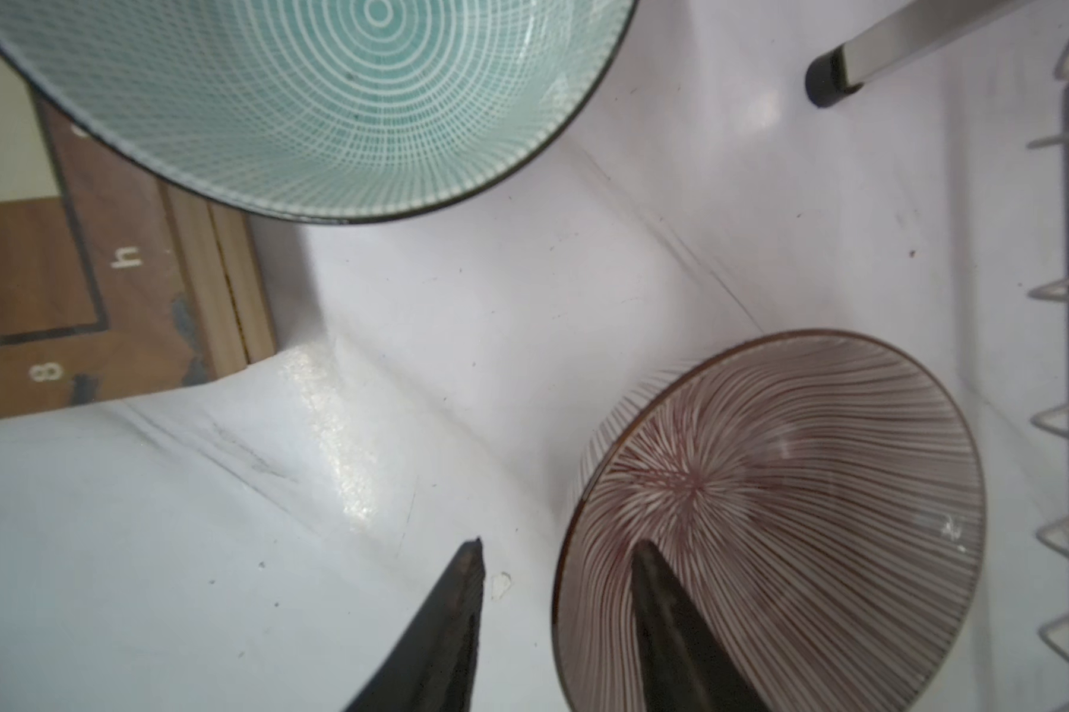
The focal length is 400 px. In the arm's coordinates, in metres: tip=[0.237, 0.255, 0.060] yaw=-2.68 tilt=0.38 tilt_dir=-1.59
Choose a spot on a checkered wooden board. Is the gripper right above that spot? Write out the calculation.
Checkered wooden board: at (122, 277)
Where the gripper would land: (548, 564)
Offset right in the image ≈ -0.094 m
Offset up in the image ≈ 0.062 m
Image right, in the arm's axes = (cos(yaw), sin(yaw)) = (cos(-2.68), sin(-2.68)) = (-0.895, -0.445)
Image up, in the arm's axes = (-sin(yaw), cos(yaw)) = (0.445, -0.895)
Move = offset right × image right + offset up × image up = -0.094 × (-0.895, -0.445) + 0.062 × (0.445, -0.895) = (0.112, -0.014) m
Goal = tip + move = (0.237, 0.255) + (0.112, -0.014) = (0.349, 0.241) m
Length of the move = √(0.112² + (-0.014)²) = 0.113 m
Lined up (within 0.02 m)? 0.113 ≥ 0.02, so no
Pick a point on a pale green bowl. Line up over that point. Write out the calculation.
Pale green bowl: at (319, 92)
Where the gripper would land: (548, 564)
Offset right in the image ≈ -0.056 m
Offset up in the image ≈ 0.109 m
Image right, in the arm's axes = (cos(yaw), sin(yaw)) = (cos(-2.68), sin(-2.68)) = (-0.895, -0.445)
Image up, in the arm's axes = (-sin(yaw), cos(yaw)) = (0.445, -0.895)
Move = offset right × image right + offset up × image up = -0.056 × (-0.895, -0.445) + 0.109 × (0.445, -0.895) = (0.099, -0.073) m
Goal = tip + move = (0.237, 0.255) + (0.099, -0.073) = (0.336, 0.182) m
Length of the move = √(0.099² + (-0.073)²) = 0.123 m
Lined up to begin with (within 0.02 m)? 0.123 ≥ 0.02, so no
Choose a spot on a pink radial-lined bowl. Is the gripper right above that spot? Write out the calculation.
Pink radial-lined bowl: at (800, 493)
Where the gripper would land: (548, 564)
Offset right in the image ≈ 0.092 m
Offset up in the image ≈ -0.006 m, ignoring height (the point only appears above the landing spot because of the viewpoint)
Image right, in the arm's axes = (cos(yaw), sin(yaw)) = (cos(-2.68), sin(-2.68)) = (-0.895, -0.445)
Image up, in the arm's axes = (-sin(yaw), cos(yaw)) = (0.445, -0.895)
Move = offset right × image right + offset up × image up = 0.092 × (-0.895, -0.445) + (-0.006) × (0.445, -0.895) = (-0.085, -0.036) m
Goal = tip + move = (0.237, 0.255) + (-0.085, -0.036) = (0.152, 0.219) m
Length of the move = √((-0.085)² + (-0.036)²) = 0.092 m
Lined up (within 0.02 m)? 0.092 ≥ 0.02, so no
